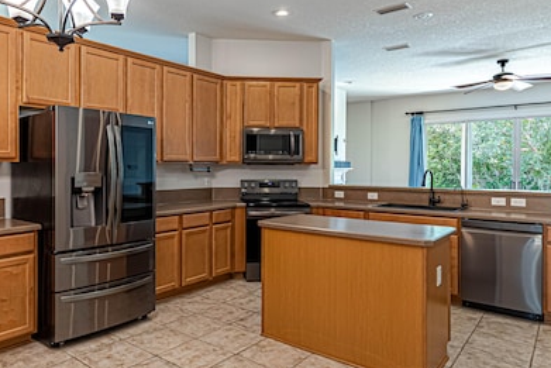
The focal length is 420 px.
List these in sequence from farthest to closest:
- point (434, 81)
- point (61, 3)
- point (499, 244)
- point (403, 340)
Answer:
1. point (434, 81)
2. point (499, 244)
3. point (403, 340)
4. point (61, 3)

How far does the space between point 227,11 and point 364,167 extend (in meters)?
6.89

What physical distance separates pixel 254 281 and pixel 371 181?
20.4 ft

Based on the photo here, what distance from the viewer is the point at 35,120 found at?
2.91m

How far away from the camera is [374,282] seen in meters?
2.74

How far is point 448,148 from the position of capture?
9.33 metres

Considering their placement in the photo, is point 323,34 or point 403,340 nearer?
point 403,340

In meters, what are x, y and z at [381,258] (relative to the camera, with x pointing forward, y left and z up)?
(2.71, -0.63, -0.46)

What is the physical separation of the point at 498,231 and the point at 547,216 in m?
0.50

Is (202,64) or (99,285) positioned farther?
(202,64)

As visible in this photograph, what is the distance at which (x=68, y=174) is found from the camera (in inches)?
112

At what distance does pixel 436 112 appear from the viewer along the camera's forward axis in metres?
9.33

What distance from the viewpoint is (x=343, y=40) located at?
5.23 meters

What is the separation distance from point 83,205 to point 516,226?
3548 mm

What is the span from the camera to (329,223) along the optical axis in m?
3.13

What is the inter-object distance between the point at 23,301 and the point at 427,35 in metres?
5.01

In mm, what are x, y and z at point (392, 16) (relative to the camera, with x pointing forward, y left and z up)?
(4443, -1177, 1727)

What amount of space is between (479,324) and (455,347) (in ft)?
2.01

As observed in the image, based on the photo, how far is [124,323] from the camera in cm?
336

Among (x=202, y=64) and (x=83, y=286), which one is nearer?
(x=83, y=286)

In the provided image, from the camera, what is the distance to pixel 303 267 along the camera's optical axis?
3020 mm

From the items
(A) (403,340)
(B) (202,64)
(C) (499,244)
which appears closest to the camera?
(A) (403,340)

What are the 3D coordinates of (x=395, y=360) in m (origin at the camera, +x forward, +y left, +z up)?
(2.71, -0.71, -1.07)
